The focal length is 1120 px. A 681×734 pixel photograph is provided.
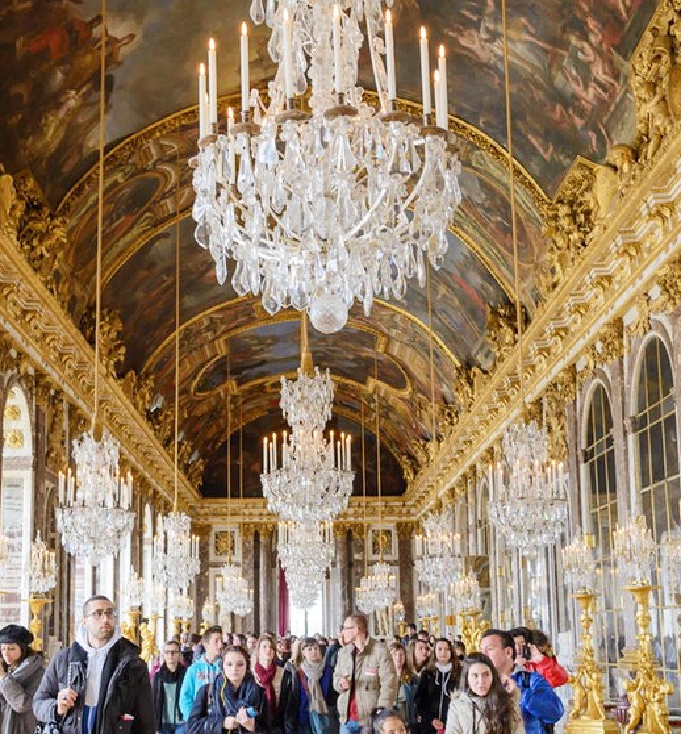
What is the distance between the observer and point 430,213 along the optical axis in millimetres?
7103

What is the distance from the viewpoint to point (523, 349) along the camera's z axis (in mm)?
20376

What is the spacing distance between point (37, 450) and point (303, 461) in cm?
632

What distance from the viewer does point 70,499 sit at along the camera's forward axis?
12450 mm

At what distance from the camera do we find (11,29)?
14.2 m

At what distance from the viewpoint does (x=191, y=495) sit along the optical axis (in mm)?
39337

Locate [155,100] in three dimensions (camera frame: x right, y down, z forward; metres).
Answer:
(-2.90, -4.17, 17.71)

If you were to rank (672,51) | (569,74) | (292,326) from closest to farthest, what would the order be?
(672,51) < (569,74) < (292,326)

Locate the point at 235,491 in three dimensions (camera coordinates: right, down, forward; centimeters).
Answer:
(-398, 474, 4240)

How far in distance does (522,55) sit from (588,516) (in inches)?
279

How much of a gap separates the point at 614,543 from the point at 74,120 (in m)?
9.85

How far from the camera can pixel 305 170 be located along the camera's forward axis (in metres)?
6.56

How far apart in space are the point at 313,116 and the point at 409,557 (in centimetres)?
3623

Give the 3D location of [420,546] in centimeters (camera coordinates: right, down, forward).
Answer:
(259, 586, 3638)

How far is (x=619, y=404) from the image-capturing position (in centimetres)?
1599

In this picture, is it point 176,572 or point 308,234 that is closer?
point 308,234

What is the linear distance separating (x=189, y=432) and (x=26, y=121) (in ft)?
74.7

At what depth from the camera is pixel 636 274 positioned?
15.0 metres

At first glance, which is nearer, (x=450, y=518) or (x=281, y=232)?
(x=281, y=232)

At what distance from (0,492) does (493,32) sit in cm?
970

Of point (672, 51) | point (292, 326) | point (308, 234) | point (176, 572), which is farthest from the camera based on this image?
point (292, 326)

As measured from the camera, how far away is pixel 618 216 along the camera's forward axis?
47.7ft

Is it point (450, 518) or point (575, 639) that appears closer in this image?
point (575, 639)
